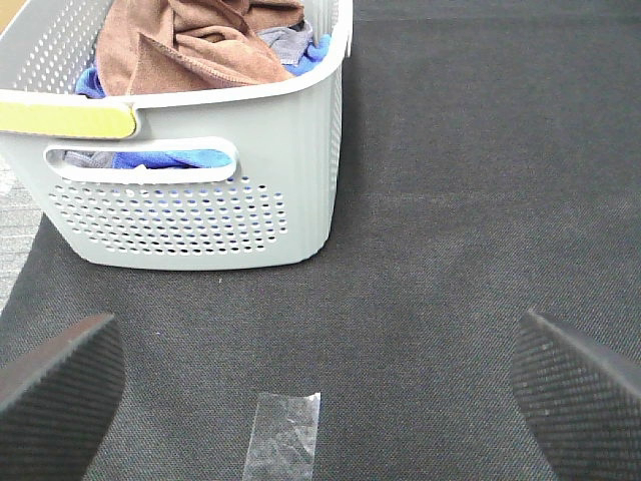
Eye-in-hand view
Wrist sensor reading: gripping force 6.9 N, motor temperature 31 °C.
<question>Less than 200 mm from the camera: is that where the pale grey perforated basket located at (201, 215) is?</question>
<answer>no</answer>
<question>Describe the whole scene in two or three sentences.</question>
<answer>A pale grey plastic basket with small holes in its sides holds brown, blue and grey cloths, and a yellow strip runs along part of its rim. It stands on a dark, woven-looking surface with a piece of clear tape stuck to it. Two dark, ridged gripper fingers reach in from the lower left and right edges.</answer>
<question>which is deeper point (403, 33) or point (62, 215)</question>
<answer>point (403, 33)</answer>
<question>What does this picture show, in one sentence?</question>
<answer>It shows a robot gripper's view of a light grey basket of cloths sitting on a dark fabric-like surface.</answer>
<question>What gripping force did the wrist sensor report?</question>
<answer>The gripping force was 6.9 N.</answer>
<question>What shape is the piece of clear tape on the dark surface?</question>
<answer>It is roughly a rectangular strip.</answer>
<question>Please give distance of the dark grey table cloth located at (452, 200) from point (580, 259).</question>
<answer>117 mm</answer>
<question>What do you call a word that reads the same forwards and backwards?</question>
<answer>A palindrome</answer>
